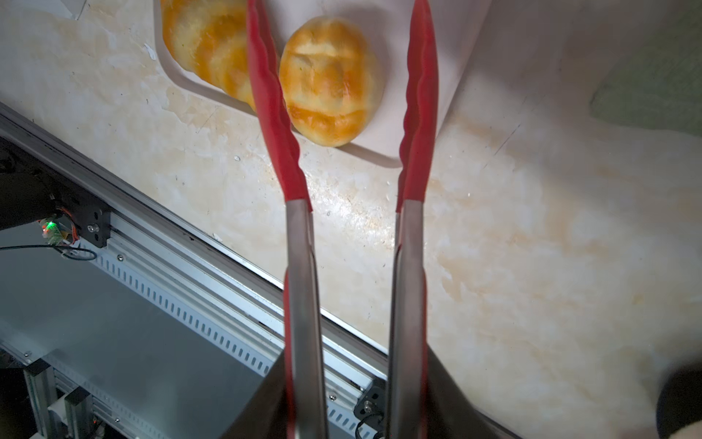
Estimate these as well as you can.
- side offset the tray at (381, 17): 1.9 cm to the right
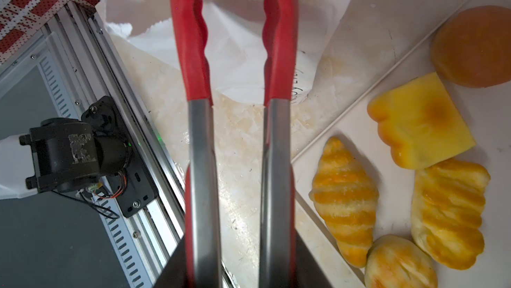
- side offset the round brown bun at (484, 48): 28.2 cm to the right
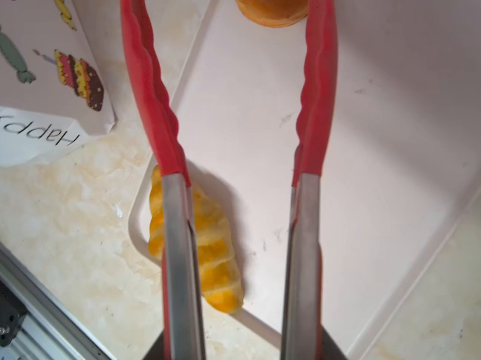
- side offset the croissant at (221, 285): 1.8 cm to the left
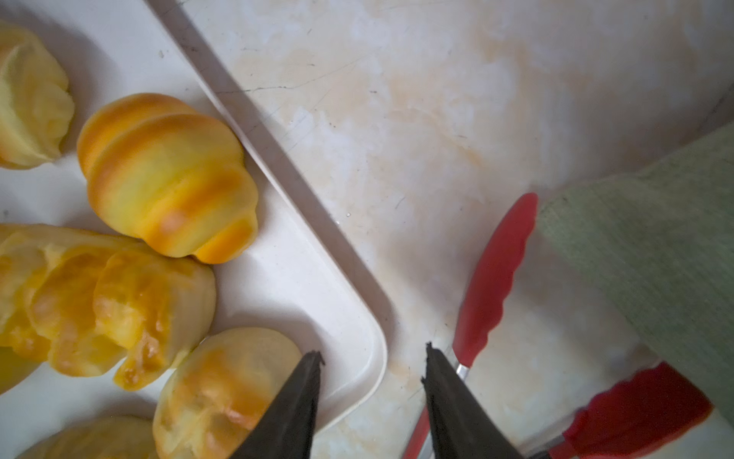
- side offset the round brown bun at (225, 383): 7.4 cm to the left
